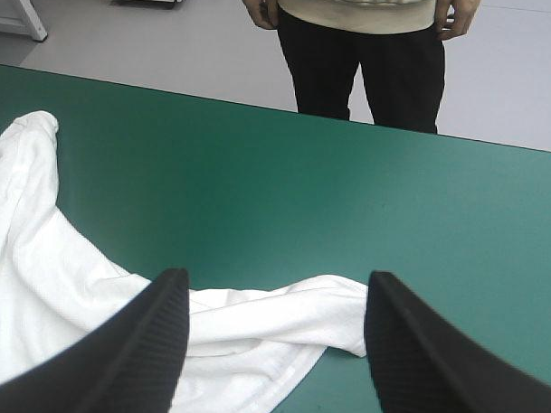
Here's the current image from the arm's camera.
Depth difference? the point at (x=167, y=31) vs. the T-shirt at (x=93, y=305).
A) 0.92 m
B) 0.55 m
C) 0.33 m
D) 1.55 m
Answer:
D
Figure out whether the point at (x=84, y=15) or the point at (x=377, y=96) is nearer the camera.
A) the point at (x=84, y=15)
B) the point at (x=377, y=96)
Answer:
B
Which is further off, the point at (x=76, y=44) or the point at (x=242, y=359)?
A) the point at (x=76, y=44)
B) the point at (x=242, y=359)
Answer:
A
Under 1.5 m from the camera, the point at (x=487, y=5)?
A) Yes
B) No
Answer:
B
